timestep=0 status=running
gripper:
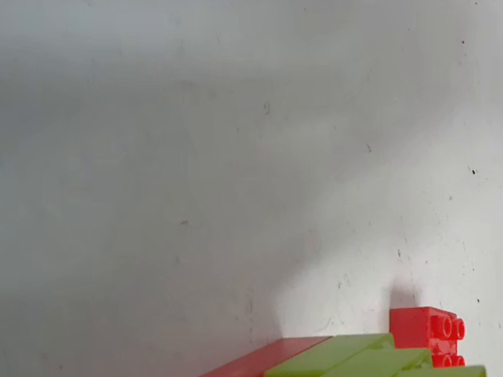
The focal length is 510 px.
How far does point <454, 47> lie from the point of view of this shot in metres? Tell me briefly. Its depth is about 0.309 m.
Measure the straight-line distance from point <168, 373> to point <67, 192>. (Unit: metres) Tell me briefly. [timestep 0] Approximately 0.044 m.
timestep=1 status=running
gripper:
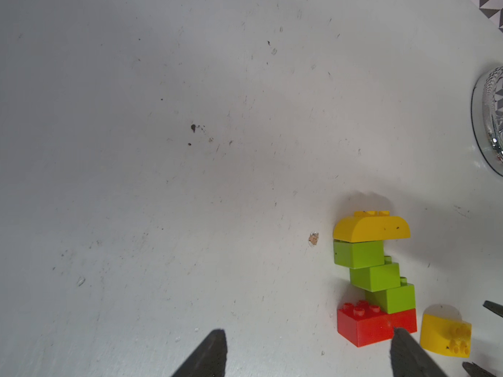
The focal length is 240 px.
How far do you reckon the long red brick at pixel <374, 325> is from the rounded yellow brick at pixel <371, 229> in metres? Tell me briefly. Roughly 0.074 m in a straight line.
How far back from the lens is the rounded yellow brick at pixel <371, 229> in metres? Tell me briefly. It's 0.196 m away.
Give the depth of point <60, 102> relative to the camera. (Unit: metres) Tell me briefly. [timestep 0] 0.130 m or so.
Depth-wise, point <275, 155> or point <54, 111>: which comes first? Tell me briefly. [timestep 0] Going with point <54, 111>.
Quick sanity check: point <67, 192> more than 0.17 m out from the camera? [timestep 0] No
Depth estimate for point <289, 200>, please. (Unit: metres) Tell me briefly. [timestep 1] Roughly 0.218 m.
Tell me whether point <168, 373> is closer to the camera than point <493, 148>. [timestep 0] Yes
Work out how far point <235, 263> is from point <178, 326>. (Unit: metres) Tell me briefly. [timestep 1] Looks like 0.056 m.
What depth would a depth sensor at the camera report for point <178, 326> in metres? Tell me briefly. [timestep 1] Its depth is about 0.187 m.
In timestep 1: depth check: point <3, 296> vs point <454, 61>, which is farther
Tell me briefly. It would be point <454, 61>.
